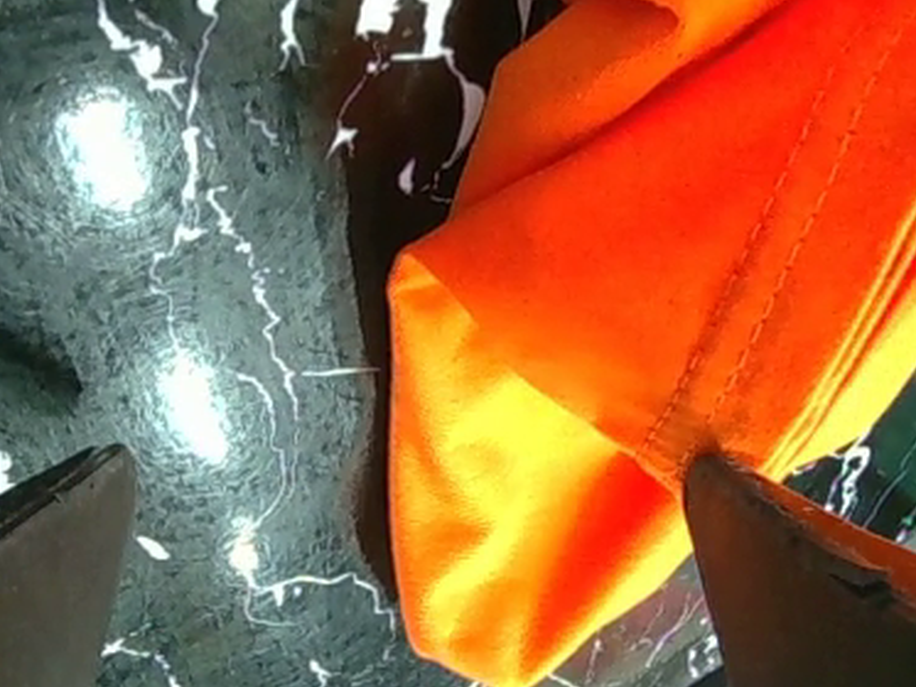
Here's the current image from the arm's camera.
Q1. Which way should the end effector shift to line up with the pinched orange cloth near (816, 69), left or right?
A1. right

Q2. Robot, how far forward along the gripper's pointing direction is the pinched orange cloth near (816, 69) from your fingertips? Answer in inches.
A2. 1.5

